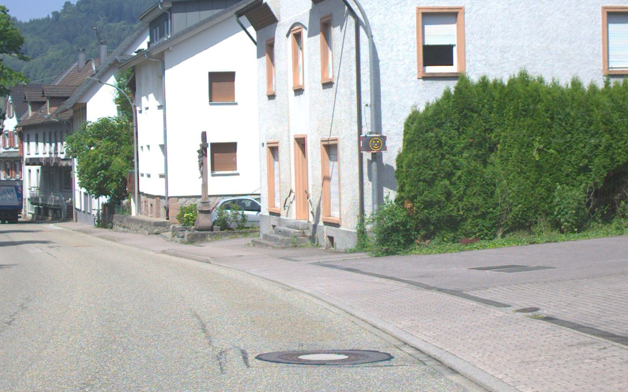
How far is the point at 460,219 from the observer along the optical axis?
101 feet

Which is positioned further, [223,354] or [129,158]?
[129,158]

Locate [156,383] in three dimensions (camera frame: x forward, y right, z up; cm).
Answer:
(1126, -125, -149)

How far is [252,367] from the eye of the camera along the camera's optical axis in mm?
12413

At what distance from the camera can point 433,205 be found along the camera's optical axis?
30646mm

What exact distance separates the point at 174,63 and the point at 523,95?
3127cm

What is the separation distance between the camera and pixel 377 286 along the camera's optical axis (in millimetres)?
22075

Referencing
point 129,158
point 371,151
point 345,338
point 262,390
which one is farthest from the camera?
point 129,158

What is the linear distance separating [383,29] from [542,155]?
20.0 feet

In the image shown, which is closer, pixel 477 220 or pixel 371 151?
pixel 477 220

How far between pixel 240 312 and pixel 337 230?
65.2 feet

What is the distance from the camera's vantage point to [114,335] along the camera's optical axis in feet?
49.8

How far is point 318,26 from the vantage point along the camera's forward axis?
39.8 metres

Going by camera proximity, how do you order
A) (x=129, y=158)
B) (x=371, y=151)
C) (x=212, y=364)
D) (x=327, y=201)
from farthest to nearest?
(x=129, y=158) → (x=327, y=201) → (x=371, y=151) → (x=212, y=364)

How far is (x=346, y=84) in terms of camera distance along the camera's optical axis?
36.7 meters

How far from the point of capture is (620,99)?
31665 millimetres

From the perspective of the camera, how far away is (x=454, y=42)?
35814mm

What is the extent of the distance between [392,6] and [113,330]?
2091cm

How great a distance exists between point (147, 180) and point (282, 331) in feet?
182

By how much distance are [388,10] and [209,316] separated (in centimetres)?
1896

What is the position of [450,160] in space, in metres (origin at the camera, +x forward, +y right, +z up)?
(30.60, 2.93, 0.76)

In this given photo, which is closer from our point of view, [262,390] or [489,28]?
[262,390]

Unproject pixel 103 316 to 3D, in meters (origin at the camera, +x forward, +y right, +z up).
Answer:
(17.55, -2.61, -1.49)
